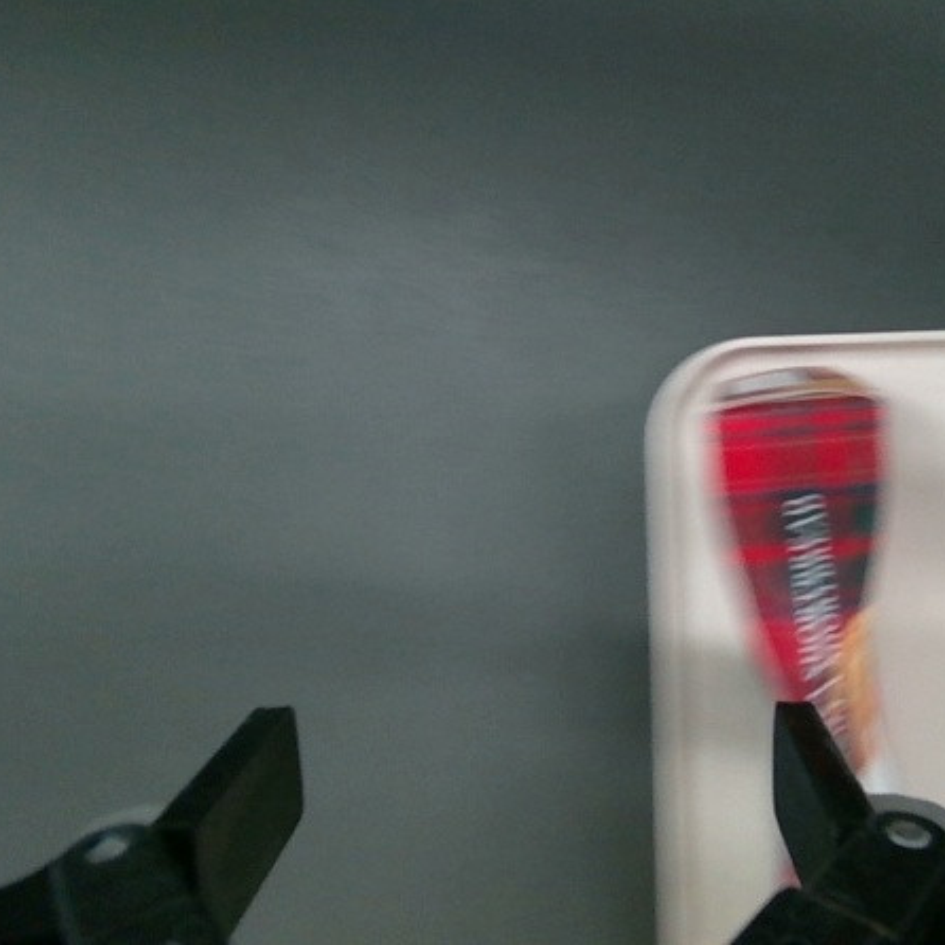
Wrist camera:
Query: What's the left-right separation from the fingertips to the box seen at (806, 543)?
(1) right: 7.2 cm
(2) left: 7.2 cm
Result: (1) right: 7.2 cm
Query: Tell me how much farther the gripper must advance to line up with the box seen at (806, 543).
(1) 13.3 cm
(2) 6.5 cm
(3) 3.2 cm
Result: (2) 6.5 cm
